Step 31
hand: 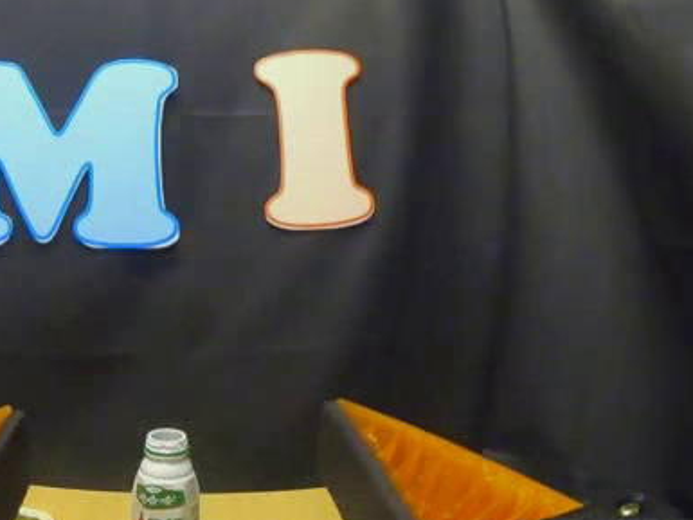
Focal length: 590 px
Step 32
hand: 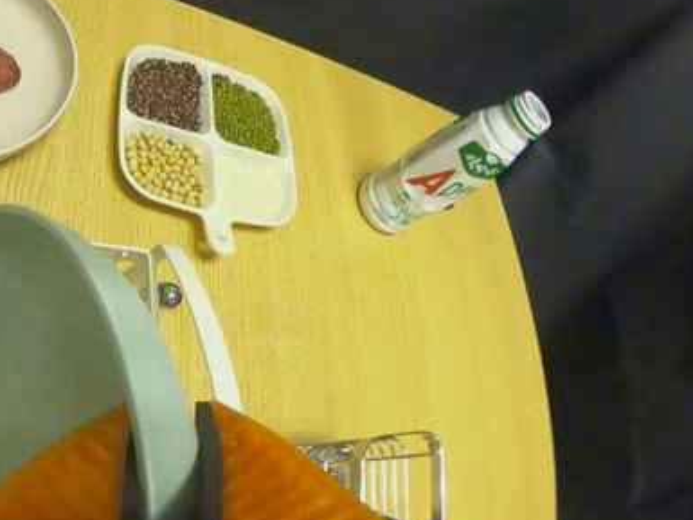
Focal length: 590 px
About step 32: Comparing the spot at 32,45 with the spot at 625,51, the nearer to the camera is the spot at 32,45.
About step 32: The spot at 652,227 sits 929 millimetres from the camera.
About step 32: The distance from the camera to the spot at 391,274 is 559 millimetres.
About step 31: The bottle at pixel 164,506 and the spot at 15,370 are 409 millimetres apart.
